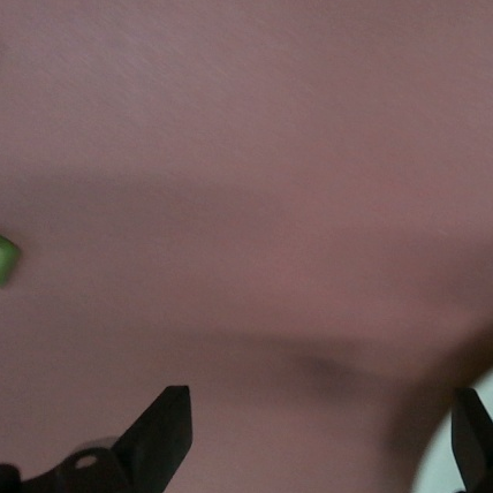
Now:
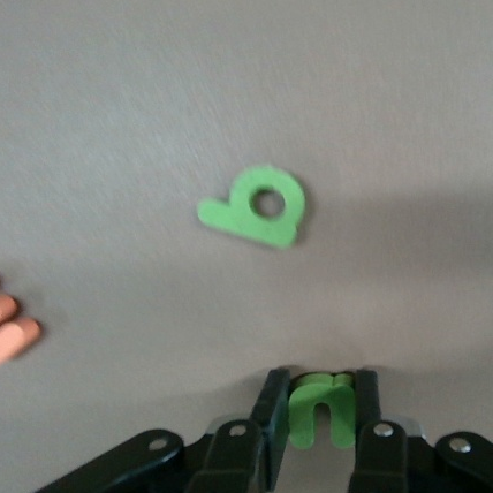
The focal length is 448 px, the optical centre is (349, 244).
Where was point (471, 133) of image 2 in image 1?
[109, 34]
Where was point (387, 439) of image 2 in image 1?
on the gripper
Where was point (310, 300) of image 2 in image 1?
out of view
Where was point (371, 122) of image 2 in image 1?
[30, 0]
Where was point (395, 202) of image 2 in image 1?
[40, 72]
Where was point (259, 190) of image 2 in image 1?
out of view
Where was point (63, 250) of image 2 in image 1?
out of view
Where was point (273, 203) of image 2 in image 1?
out of view
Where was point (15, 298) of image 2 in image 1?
out of view
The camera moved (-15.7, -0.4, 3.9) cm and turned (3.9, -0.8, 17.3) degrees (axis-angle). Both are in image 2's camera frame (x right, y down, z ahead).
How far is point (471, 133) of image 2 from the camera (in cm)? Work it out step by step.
Same point in image 1: (109, 34)
Lens distortion: small
Corrected for the turn = (109, 34) rotated by (-3.9, 0.8, -17.3) degrees = (77, 148)
Parallax in x = 77 − 471 = -394 px
Pixels from centre = 77 − 349 = -272 px
Depth = (focal length × move right − pixels from centre × move ahead) ÷ parallax = (448 × (-15.7) − (-272) × 3.9) ÷ (-394) = (-7033.6 − (-1060.8)) ÷ (-394) = -5972.8 ÷ (-394) = 15.2 cm
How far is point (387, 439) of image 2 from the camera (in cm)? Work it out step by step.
Same point in image 1: it moves with the camera, so can't triangulate
Estimated depth ≈ 11.4 cm
